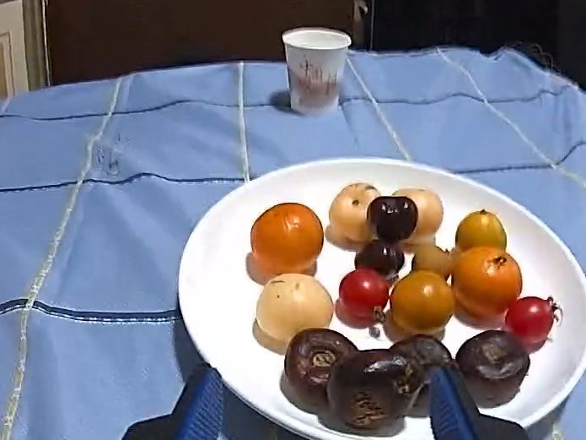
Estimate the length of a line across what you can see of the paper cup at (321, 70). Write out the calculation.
Actual span ~ 5.8 cm
Edges: (287, 70), (342, 70)
Span in pixels = 342 - 287 = 55 px
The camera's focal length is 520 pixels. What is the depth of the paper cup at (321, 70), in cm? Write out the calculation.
Distance = focal length * actual span / span in pixels = 520 * 5.8 / 55 = 54.8 cm
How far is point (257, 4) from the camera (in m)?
1.243
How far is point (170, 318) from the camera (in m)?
0.316
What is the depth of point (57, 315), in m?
0.304
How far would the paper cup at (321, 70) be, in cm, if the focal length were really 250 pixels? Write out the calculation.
Distance = focal length * actual span / span in pixels = 250 * 5.8 / 55 = 26.4 cm
